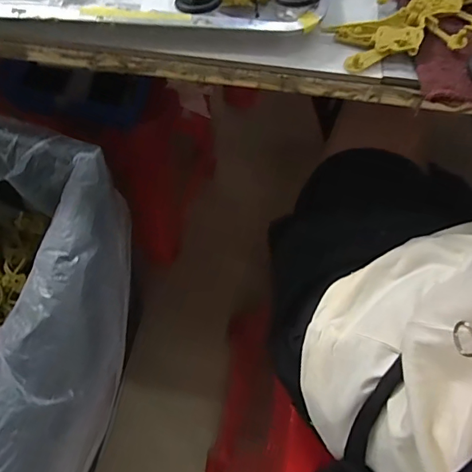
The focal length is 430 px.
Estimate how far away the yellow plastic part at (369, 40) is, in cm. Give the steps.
Endpoints: (344, 45), (425, 23)
Real size ≈ 6.9 cm
Apparent size = √((425 − 344)² + (45 − 23)²) = 84 px
Depth = focal length × real size / apparent size = 430 × 6.9 / 84 = 35.3 cm
